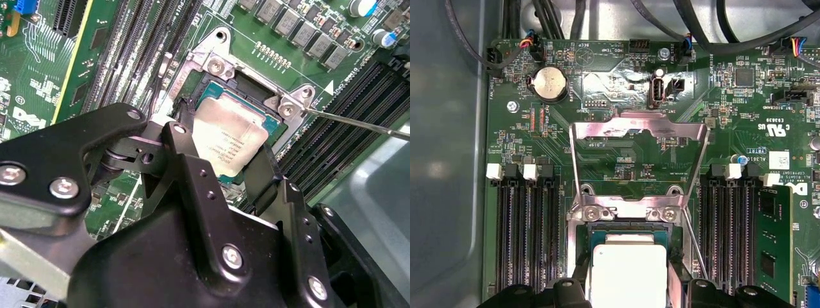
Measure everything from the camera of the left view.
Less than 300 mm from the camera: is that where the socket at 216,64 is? Yes
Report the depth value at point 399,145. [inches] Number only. 6.0
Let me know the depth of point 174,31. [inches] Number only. 4.9
